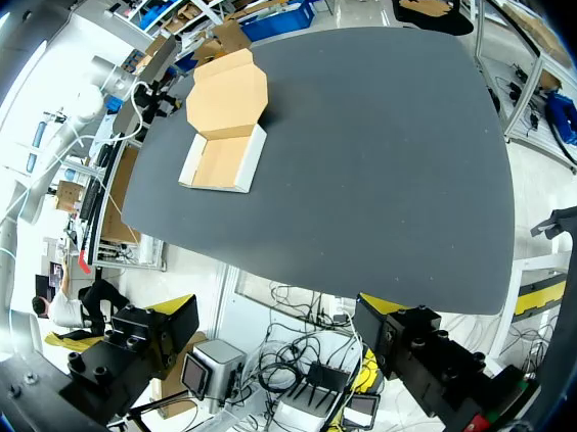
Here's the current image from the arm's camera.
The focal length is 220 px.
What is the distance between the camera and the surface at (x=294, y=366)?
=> 89 centimeters.
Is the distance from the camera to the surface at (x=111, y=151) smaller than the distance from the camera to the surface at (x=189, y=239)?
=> No.
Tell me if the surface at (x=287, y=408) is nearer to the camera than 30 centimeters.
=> No.
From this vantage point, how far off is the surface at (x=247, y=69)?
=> 37 centimeters.
